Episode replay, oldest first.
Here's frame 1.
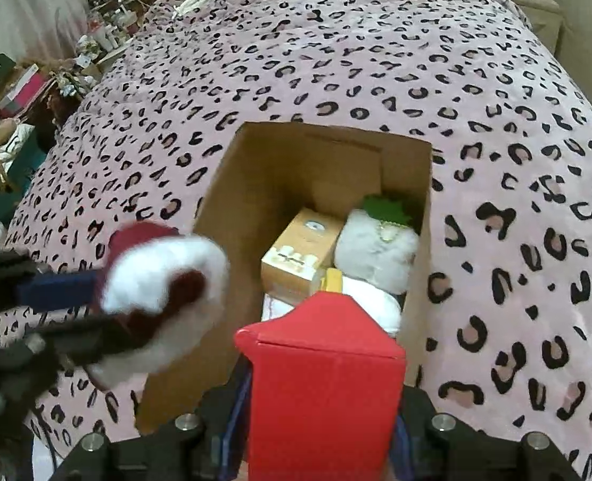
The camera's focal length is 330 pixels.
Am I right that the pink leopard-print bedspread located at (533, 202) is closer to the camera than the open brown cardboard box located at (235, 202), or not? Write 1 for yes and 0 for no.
0

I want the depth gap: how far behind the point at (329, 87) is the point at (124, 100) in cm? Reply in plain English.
Roughly 24.5 centimetres.

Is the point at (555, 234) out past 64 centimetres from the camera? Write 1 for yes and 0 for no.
0

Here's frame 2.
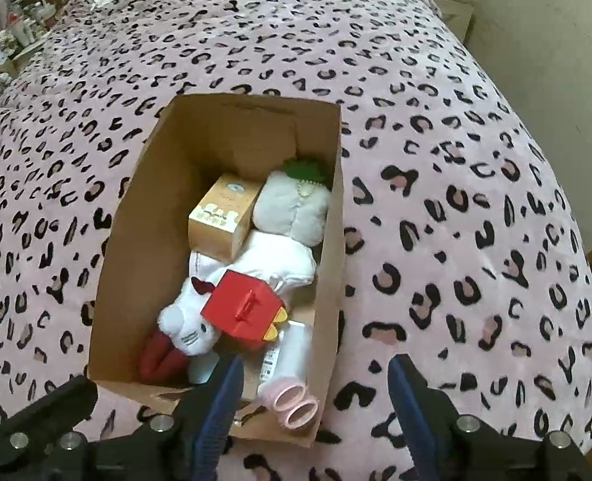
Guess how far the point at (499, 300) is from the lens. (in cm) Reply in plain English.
The depth is 32.3 centimetres.

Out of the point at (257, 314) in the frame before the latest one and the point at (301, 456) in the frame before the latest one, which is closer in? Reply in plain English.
Should be the point at (301, 456) in the frame before the latest one.

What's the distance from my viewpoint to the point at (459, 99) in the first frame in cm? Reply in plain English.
Estimated at 41.3 centimetres.

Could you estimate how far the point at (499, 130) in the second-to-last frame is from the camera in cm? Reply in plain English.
Approximately 36.3 centimetres.

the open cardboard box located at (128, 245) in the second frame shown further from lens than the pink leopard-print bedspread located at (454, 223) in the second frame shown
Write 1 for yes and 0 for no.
0

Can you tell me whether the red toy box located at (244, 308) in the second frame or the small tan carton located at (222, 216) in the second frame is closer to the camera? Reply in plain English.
The red toy box is nearer the lens.

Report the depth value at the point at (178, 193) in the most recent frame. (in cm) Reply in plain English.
The depth is 28.2 centimetres.

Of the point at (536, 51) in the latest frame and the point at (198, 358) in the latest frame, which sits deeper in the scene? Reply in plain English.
Looks like the point at (536, 51) in the latest frame.

